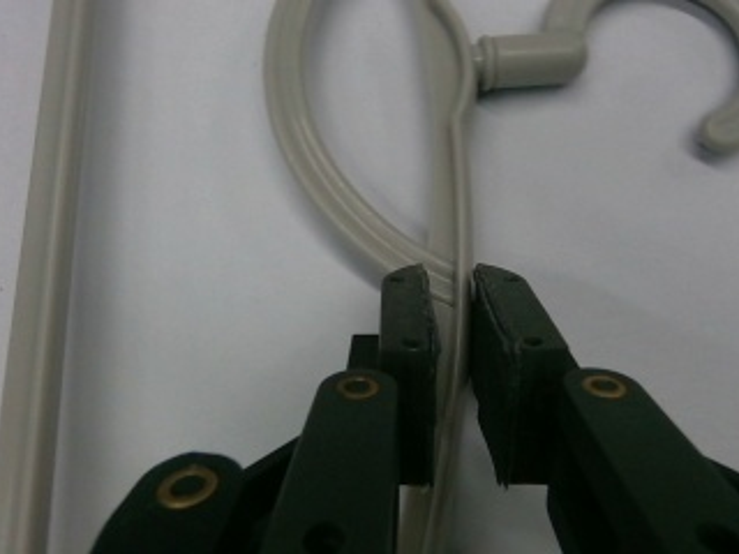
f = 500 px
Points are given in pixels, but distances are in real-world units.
**Question:** How far would I have to move to get from the point at 562,513 to the point at 227,139 in a straight line?
**Answer:** 11.3 cm

**Question:** How far would I have to move to get from the point at 137,204 to the point at 61,298 in a straight line?
**Answer:** 2.8 cm

**Question:** How far would I have to move to get from the point at 499,56 to the point at 643,49 in a straight line?
**Answer:** 4.8 cm

**Question:** Report the depth value at the point at 61,298.
**Answer:** 12.2 cm

**Question:** Say the depth of the point at 534,100.
**Answer:** 12.6 cm

**Question:** So is the point at 643,49 further from the camera than 10 cm, would you say?
**Answer:** yes

**Question:** Is the gap between the camera and the point at 562,513 smaller than 9 cm?
**Answer:** yes

**Question:** Tell me how far into the scene the point at 137,204 sits, measured from the camera.
**Answer:** 12.8 cm

